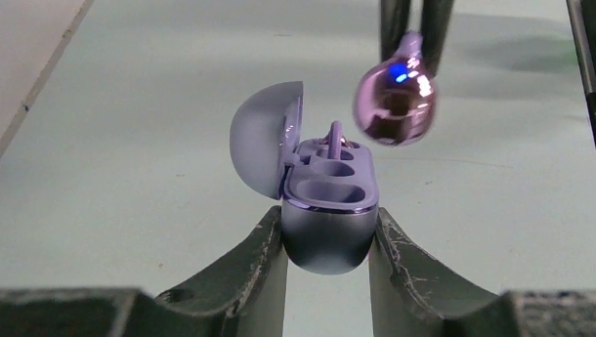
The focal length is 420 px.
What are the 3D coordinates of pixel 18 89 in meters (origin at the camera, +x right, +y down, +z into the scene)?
(-0.376, -0.107, 0.600)

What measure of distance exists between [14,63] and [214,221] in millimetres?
369

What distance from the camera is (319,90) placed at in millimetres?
531

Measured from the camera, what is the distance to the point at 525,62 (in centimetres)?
50.7

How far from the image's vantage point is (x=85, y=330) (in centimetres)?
3.6

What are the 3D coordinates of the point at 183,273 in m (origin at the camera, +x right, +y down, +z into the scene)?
(-0.115, 0.107, 0.440)

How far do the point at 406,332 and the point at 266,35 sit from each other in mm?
559

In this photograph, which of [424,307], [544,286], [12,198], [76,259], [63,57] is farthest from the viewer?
[63,57]

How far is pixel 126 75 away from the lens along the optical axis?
59.3 cm

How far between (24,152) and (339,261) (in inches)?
21.78

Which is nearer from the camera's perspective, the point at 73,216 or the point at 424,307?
the point at 424,307

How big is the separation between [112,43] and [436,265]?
0.645m

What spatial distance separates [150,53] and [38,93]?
15.8 centimetres

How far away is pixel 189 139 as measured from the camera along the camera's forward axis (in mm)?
523

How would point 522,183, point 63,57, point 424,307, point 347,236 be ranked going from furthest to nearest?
point 63,57, point 522,183, point 347,236, point 424,307

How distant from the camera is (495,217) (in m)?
0.417

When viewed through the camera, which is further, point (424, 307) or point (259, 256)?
point (259, 256)

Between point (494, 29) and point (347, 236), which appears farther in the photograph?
point (494, 29)

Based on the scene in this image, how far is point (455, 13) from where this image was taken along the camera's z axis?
0.564m

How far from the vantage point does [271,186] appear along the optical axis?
12.5 cm

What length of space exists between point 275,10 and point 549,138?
0.407m

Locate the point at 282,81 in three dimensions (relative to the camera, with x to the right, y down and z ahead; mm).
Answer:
(-18, -112, 547)

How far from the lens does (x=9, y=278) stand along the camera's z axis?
1.538ft
